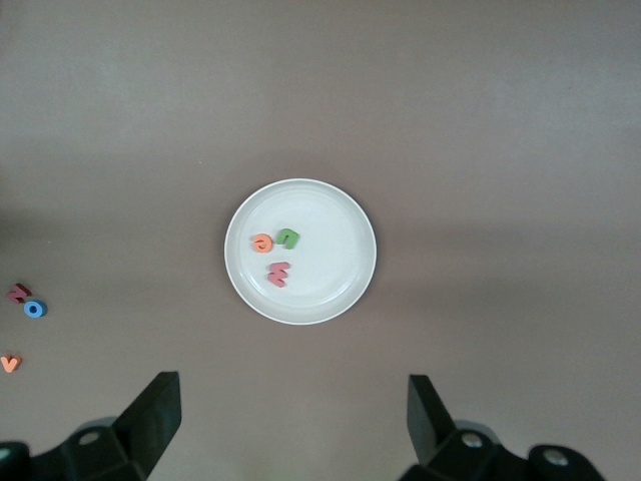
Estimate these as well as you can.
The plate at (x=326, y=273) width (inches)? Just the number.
7.8
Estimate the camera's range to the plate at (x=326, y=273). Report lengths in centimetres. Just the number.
53.4
